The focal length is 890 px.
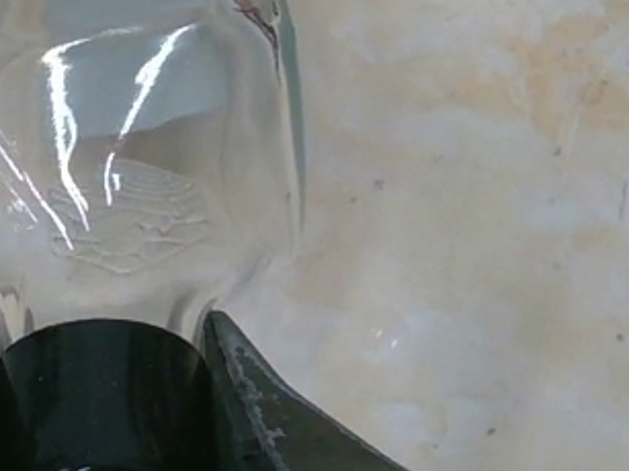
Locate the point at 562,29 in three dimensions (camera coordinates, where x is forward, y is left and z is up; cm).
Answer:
(28.0, -7.1, 6.1)

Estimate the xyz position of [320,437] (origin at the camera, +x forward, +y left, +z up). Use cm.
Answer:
(9.5, 0.0, -2.1)

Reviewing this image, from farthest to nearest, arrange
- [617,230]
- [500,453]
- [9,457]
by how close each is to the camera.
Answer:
[617,230] → [500,453] → [9,457]

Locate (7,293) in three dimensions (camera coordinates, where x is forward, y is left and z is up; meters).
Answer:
(0.122, 0.044, -0.009)

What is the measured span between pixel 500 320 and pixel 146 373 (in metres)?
0.15

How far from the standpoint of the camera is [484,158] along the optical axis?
0.865ft

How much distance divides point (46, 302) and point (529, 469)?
0.506ft

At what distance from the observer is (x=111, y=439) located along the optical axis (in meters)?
0.11

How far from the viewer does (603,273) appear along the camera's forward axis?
0.839 feet

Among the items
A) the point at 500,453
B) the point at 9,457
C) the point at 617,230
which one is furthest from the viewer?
the point at 617,230

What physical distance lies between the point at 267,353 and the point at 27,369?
0.13 m

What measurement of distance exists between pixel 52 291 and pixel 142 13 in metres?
0.04

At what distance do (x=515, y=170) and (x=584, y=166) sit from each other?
0.02 m

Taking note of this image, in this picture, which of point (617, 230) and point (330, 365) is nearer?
point (330, 365)

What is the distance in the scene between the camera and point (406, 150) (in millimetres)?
262

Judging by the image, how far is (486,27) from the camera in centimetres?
27.8

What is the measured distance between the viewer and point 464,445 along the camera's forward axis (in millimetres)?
237

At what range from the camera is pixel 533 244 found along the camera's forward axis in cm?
25.6

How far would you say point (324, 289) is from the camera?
0.25 meters

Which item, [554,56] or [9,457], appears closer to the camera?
[9,457]

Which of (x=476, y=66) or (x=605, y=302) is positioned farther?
(x=476, y=66)

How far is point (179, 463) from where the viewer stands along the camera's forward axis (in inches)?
4.40

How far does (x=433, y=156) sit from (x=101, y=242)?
0.16 meters
